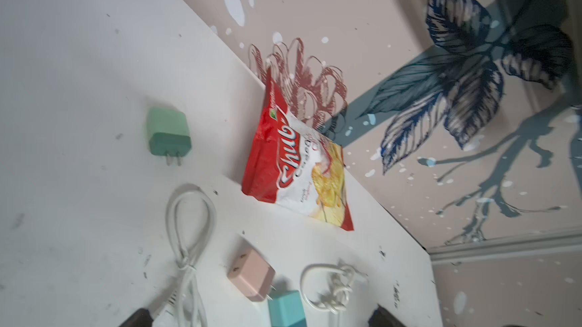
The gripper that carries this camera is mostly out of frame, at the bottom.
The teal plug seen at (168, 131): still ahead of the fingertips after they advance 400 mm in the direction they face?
no
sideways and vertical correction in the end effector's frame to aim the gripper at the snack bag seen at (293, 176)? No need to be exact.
56 mm right, then 53 mm down
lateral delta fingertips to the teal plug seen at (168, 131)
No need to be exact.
97 mm left
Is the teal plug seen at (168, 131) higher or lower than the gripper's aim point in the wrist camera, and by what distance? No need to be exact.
30 mm up
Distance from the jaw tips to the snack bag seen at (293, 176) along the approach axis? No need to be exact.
259 mm
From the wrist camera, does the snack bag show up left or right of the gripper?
right
